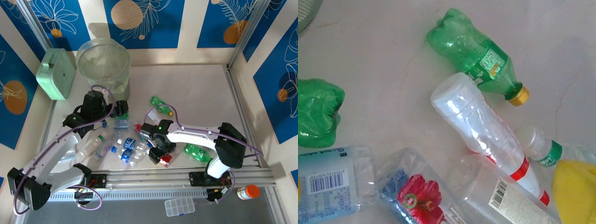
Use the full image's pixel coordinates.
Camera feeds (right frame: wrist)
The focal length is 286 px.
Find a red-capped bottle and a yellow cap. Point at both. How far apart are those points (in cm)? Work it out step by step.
Red-capped bottle: pixel (484, 126), depth ≈ 32.4 cm
Yellow cap: pixel (519, 95), depth ≈ 38.5 cm
Offset across the image ≈ 6.8 cm
Depth offset = 38.5 − 32.4 = 6.1 cm
Straight-line distance = √(offset across the image² + depth offset²) = √(6.8² + 6.1²) = 9.1 cm
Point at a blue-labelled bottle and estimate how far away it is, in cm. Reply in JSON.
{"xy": [326, 183], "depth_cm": 22.8}
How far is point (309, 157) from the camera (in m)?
0.237
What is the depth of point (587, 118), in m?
0.500
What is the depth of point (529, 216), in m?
0.303
